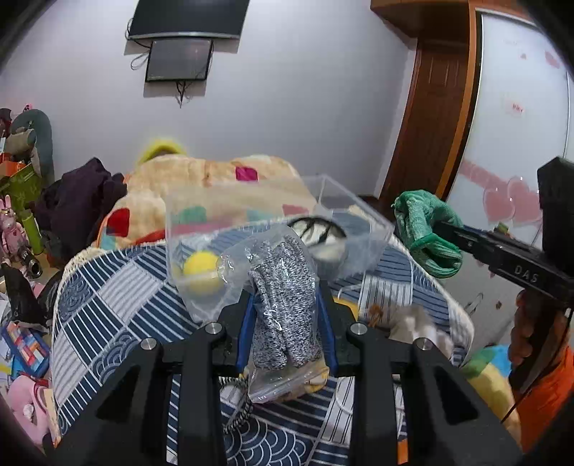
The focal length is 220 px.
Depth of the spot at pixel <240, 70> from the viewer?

Maybe 115.8 centimeters.

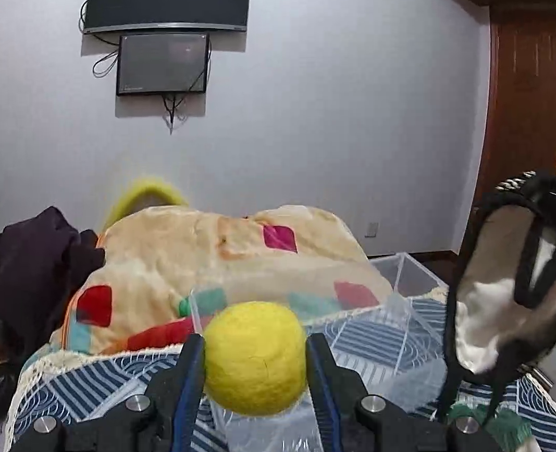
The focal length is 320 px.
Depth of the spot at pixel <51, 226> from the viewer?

Maybe 59.8 centimeters.

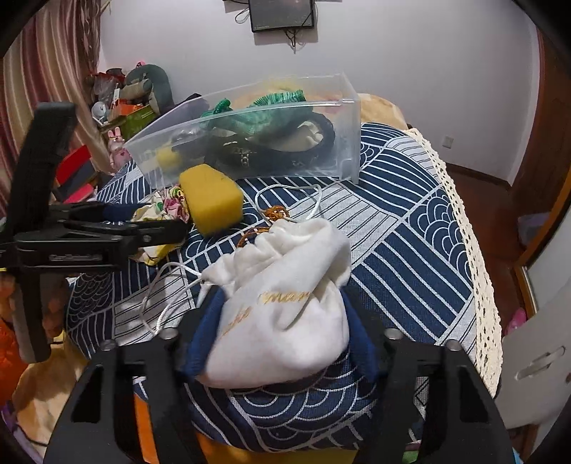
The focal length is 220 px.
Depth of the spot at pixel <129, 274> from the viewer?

Maybe 15.7 centimeters.

